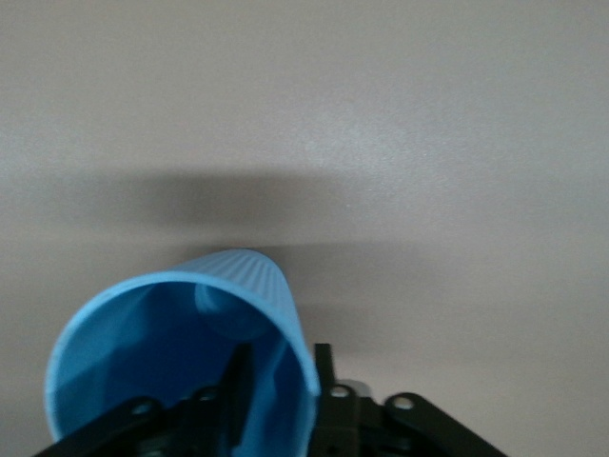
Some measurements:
Which one is closer to the lens, the cup located at (181, 362) or the surface at (486, 262), in this image?
=> The cup located at (181, 362).
Which one is closer to the lens, the surface at (2, 208) or the surface at (323, 354), in this image?
=> The surface at (323, 354).
Depth reading at the surface at (189, 154) in centimeters? A rough figure will do.
=> About 20 cm.
Has the surface at (261, 68) got more than 48 cm of space between it and the camera? (yes/no)
=> No.
Checking: how far is the surface at (257, 82) from my camera right now in centimeters? A rough figure will do.
=> About 20 cm.
Report the point-to-point distance between the cup located at (181, 362) and the surface at (122, 230). Use centimeters. A rough figure will do.
=> About 9 cm.
